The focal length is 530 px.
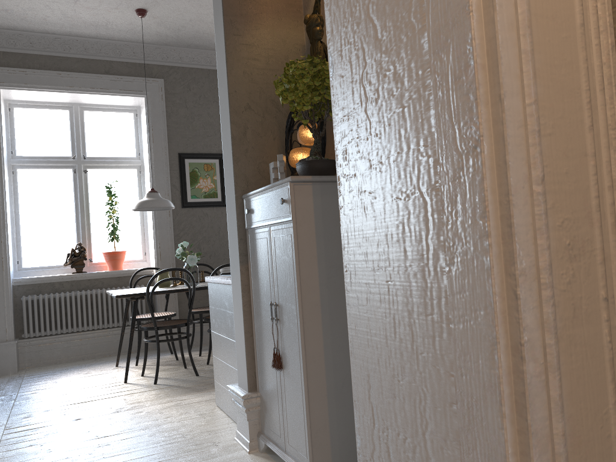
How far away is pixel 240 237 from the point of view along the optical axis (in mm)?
2721

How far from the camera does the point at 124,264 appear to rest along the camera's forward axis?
19.6 ft

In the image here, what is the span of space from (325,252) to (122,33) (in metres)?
4.35

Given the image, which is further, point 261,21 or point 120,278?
point 120,278

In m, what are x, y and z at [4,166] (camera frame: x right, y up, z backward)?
(-3.18, 0.62, -5.19)

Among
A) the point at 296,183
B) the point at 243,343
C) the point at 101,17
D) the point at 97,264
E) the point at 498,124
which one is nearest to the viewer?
the point at 498,124

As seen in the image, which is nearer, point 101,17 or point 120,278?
point 101,17

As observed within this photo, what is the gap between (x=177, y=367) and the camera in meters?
4.83

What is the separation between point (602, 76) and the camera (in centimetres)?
68

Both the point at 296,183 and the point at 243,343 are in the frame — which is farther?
the point at 243,343

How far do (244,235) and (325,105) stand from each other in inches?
31.5

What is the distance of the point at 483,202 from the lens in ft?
2.04

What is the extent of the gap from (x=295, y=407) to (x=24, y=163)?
4.76 meters

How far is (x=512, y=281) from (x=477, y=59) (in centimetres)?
26

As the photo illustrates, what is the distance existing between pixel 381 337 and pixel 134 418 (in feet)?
9.92

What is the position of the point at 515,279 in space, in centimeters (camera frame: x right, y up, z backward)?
(21, -6, -61)

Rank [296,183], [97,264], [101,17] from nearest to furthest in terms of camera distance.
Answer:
[296,183], [101,17], [97,264]

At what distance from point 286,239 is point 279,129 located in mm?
835

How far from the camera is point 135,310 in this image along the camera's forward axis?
4.51m

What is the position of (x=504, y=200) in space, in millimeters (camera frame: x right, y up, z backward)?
(200, 35, -615)

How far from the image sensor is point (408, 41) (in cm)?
74

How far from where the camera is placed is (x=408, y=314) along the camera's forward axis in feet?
2.53

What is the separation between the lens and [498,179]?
62 centimetres
